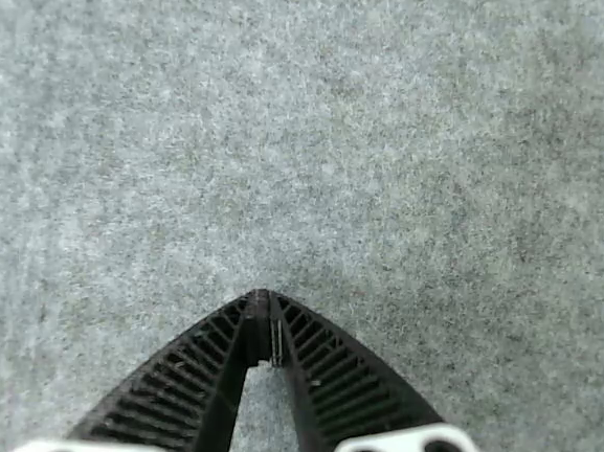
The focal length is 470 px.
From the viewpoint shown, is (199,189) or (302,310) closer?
(302,310)

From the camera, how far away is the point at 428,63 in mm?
146

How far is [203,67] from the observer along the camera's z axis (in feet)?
0.478

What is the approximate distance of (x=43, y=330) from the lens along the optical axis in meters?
0.136

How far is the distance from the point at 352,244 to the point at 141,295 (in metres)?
0.063

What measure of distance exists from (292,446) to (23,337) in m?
0.083

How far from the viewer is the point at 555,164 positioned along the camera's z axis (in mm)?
142

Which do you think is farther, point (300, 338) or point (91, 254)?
point (91, 254)

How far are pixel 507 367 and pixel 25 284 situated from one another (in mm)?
139

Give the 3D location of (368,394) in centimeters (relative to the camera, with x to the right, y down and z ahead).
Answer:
(1.2, 3.1, 8.7)

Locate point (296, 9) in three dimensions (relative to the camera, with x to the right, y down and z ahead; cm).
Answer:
(-0.2, -6.7, 14.8)

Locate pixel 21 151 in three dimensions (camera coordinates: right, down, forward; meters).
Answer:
(-0.085, -0.023, 0.142)

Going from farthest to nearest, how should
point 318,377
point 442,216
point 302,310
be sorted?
point 442,216 > point 302,310 > point 318,377

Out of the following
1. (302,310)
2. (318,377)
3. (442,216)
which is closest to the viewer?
(318,377)

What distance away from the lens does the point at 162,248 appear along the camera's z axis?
0.456ft

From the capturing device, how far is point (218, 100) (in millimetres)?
145

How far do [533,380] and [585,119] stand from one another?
7.7 centimetres

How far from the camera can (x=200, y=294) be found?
13.8cm

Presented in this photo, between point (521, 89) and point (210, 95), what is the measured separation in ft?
0.306

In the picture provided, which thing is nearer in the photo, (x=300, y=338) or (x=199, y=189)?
(x=300, y=338)

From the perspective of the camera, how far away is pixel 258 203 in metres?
0.141

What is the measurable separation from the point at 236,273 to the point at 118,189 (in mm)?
43

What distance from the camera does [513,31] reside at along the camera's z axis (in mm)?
147
